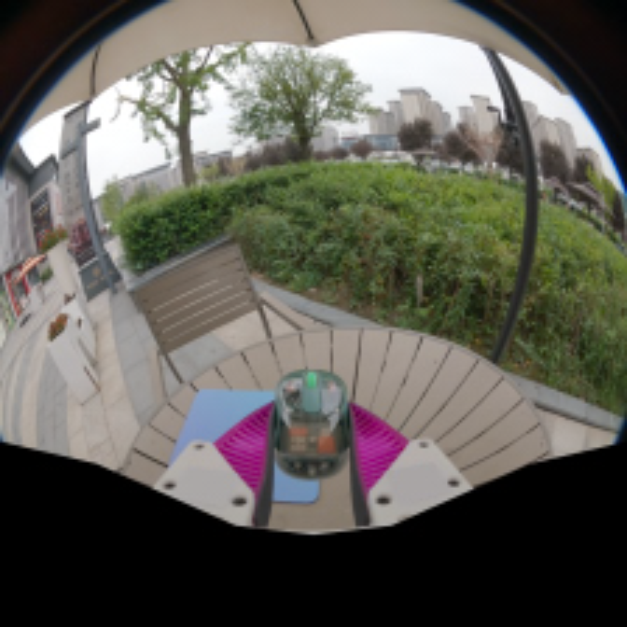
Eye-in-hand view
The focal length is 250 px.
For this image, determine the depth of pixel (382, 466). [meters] approx. 0.090m
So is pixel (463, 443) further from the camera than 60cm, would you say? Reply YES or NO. NO
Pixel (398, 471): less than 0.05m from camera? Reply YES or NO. NO
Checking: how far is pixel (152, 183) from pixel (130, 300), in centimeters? approx. 267.6cm
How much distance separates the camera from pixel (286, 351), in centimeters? approx. 54.1cm
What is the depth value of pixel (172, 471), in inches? approx. 2.7in
